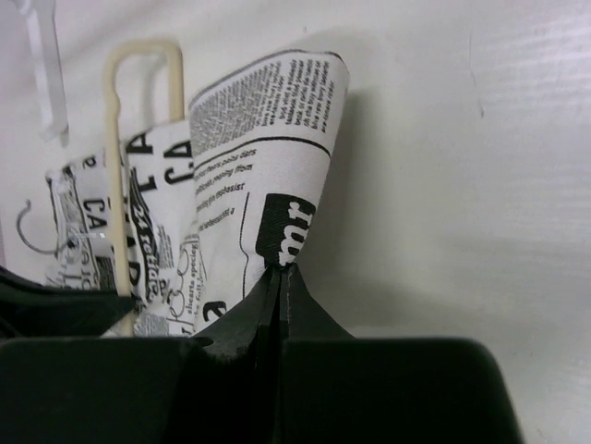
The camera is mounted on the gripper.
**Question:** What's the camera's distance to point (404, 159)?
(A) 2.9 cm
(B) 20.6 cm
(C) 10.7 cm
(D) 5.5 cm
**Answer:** (B) 20.6 cm

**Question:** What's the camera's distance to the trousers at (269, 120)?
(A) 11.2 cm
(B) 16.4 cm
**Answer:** (B) 16.4 cm

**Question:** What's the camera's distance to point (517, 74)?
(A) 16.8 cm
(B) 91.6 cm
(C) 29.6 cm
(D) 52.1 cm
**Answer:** (A) 16.8 cm

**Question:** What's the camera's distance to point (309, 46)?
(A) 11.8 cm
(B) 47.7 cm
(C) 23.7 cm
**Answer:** (C) 23.7 cm

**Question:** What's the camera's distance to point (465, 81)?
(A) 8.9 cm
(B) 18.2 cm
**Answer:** (B) 18.2 cm

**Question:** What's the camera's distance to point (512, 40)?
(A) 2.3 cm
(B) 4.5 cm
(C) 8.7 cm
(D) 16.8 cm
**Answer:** (D) 16.8 cm

